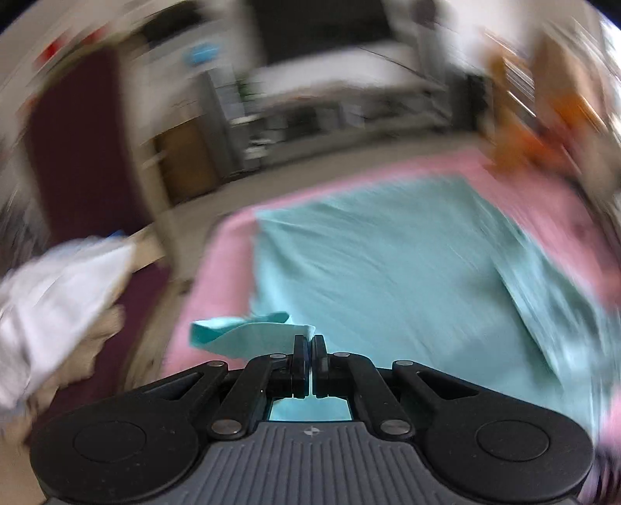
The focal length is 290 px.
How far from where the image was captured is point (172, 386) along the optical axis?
7.6 centimetres

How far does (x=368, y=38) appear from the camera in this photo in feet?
5.766

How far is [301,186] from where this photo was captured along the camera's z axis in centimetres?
177.7

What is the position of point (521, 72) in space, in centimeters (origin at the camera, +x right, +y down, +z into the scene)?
(38.8, -37.2, 33.1)

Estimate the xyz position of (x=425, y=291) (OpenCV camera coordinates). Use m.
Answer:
(0.117, 0.020, 0.288)

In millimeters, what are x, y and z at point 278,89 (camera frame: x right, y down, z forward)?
(-296, -1513, 2039)

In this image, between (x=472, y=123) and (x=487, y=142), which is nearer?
(x=487, y=142)

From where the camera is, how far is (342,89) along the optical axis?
1.936 m

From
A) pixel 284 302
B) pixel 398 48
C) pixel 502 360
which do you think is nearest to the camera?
pixel 502 360

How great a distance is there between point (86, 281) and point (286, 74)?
238.0 cm

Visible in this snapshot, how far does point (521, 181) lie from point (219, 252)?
1.905 ft

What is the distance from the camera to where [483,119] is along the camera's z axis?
5.994 feet

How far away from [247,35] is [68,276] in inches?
96.80

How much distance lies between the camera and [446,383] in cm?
7.8

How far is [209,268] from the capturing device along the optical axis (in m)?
0.447

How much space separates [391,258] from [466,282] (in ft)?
0.330

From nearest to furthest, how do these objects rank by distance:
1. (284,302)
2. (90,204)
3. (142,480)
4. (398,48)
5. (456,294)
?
(142,480) < (456,294) < (284,302) < (90,204) < (398,48)

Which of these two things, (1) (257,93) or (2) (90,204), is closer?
(2) (90,204)

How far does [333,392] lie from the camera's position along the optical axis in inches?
3.83

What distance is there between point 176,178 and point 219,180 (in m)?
0.372

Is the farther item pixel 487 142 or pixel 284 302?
pixel 487 142

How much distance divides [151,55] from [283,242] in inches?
99.08

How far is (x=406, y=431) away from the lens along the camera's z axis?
0.057m
